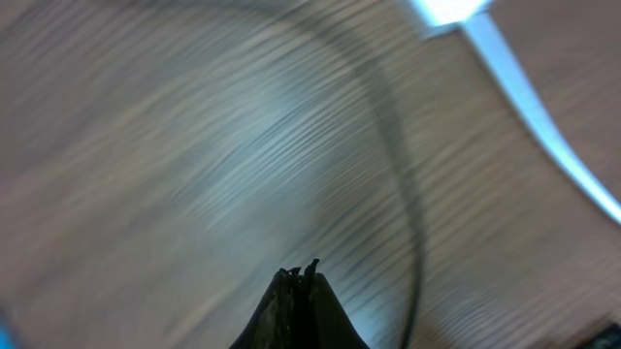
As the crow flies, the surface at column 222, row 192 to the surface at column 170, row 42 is 0.129 m.
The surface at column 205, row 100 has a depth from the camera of 0.254 m.
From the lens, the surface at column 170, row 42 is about 0.253 m away.
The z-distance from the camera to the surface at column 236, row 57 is 0.255 m.
